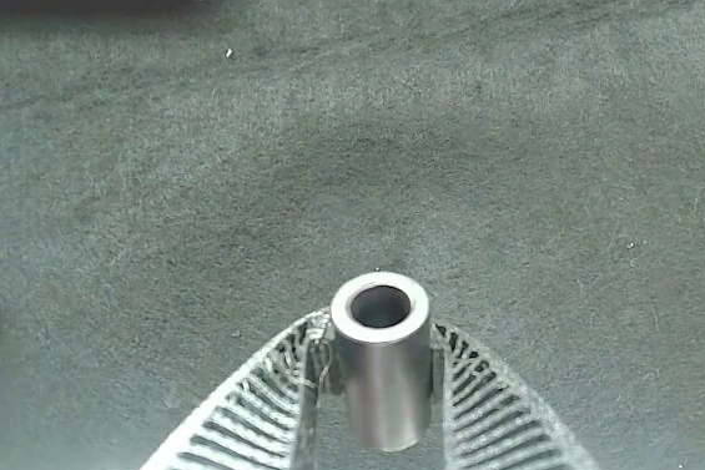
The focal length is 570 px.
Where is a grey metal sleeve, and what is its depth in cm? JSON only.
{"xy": [381, 379], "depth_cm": 11.7}
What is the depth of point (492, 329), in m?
0.241
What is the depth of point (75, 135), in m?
0.285
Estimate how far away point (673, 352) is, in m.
0.231
